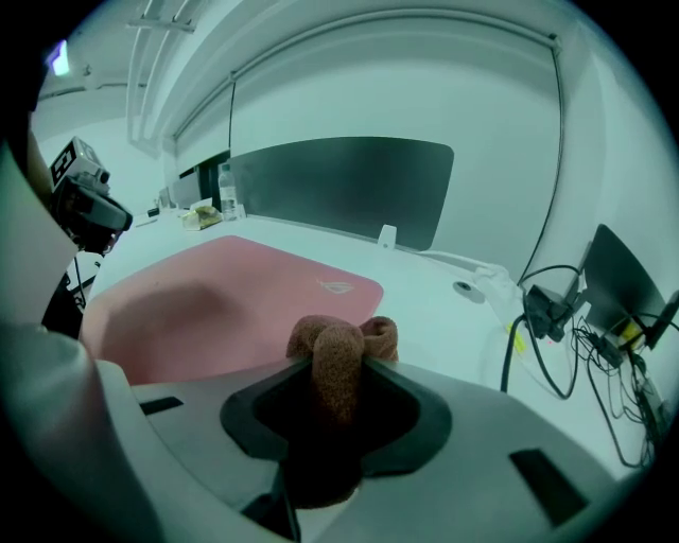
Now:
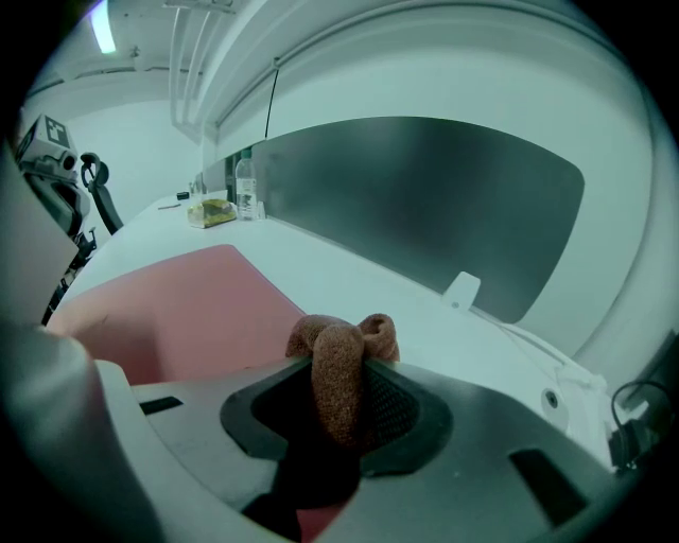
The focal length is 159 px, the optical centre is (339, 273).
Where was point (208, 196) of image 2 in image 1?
[197, 205]
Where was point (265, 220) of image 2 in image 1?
[246, 218]
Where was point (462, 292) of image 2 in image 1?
[387, 237]
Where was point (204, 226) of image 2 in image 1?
[199, 228]
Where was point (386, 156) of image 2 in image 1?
[330, 163]
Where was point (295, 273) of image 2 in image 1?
[284, 242]
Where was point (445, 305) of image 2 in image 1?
[379, 248]
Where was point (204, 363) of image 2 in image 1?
[247, 279]
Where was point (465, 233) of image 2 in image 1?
[380, 201]
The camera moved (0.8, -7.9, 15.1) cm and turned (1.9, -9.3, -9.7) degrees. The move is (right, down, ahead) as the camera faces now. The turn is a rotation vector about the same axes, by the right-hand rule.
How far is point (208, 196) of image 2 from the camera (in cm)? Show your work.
In image 1: (197, 205)
Lens distortion: too large to triangulate
Depth by eye ≈ 38.1 cm
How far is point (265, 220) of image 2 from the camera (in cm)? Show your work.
In image 1: (246, 218)
Lens distortion: too large to triangulate
Depth by eye ≈ 48.8 cm
